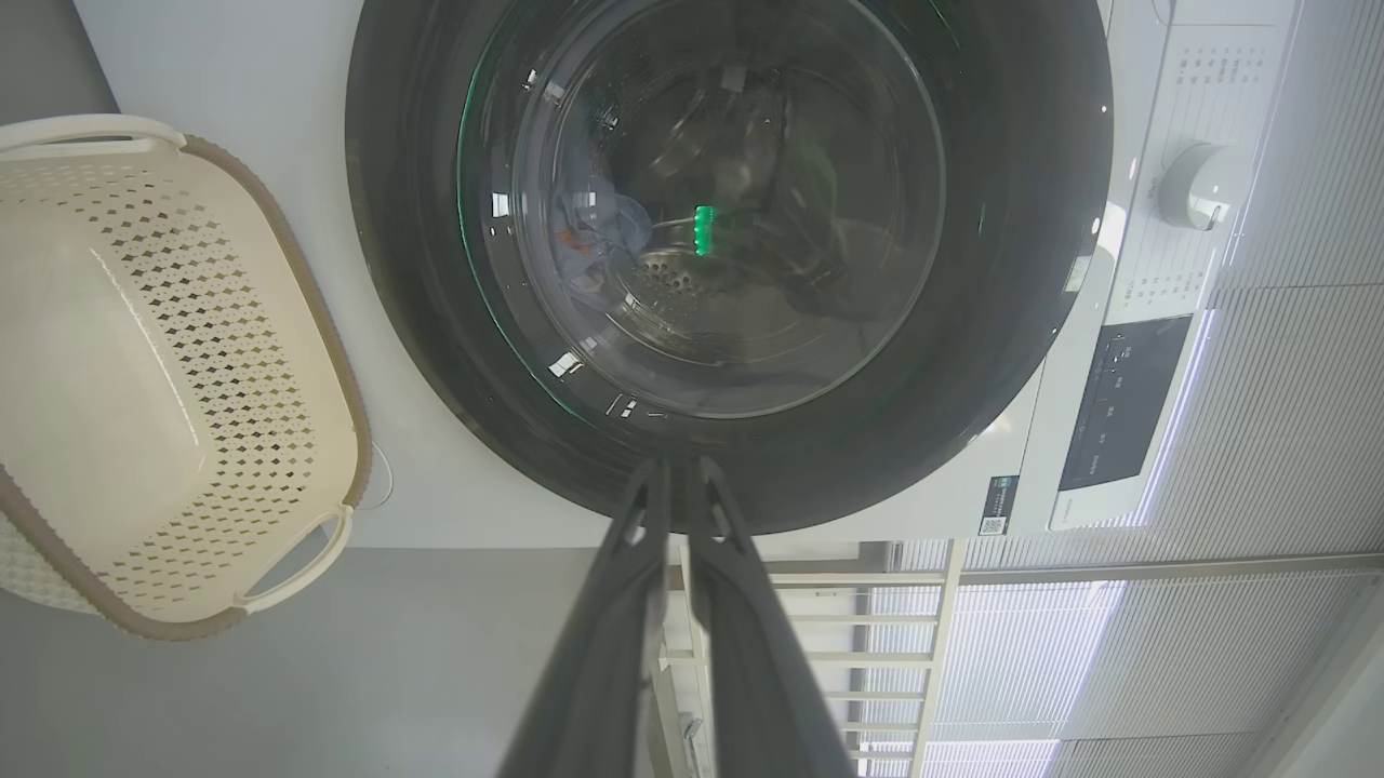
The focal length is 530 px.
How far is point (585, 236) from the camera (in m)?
0.438
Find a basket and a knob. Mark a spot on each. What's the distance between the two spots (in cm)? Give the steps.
Basket: pixel (185, 439), depth ~ 44.3 cm
Knob: pixel (1203, 190), depth ~ 36.4 cm
Offset in the image plane ~ 82.7 cm
Depth offset = 44.3 - 36.4 = 7.9 cm
Straight-line distance = sqrt(offset in the image plane**2 + depth offset**2) = sqrt(82.7**2 + 7.9**2) = 83.1 cm
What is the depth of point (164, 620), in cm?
31.0
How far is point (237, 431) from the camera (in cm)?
46.0
